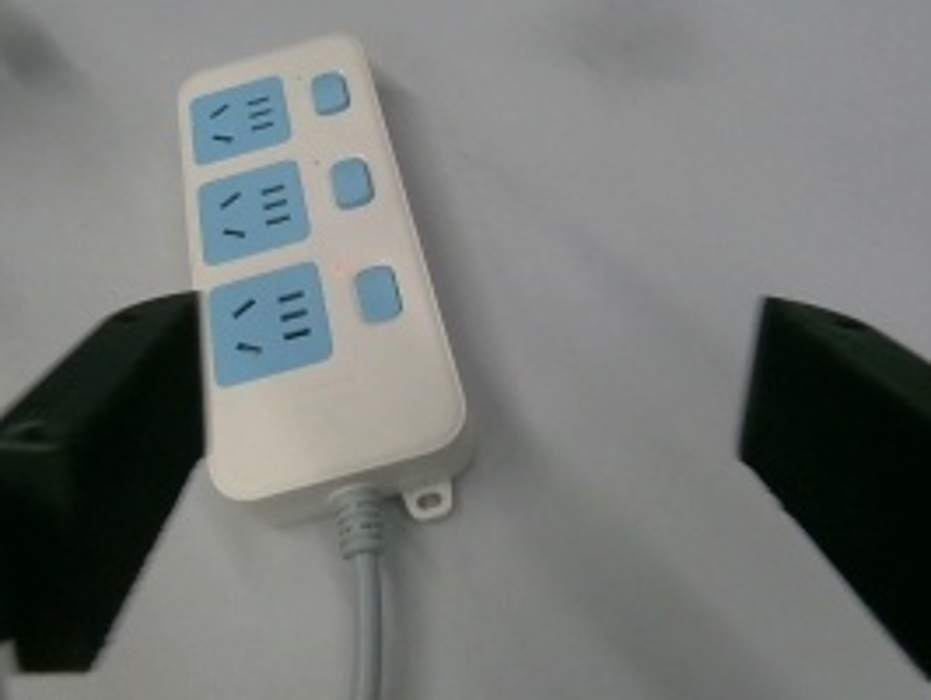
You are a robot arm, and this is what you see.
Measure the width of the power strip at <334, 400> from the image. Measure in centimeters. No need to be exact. I'd put it at 7cm.
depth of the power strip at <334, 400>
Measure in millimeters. That's 202mm.
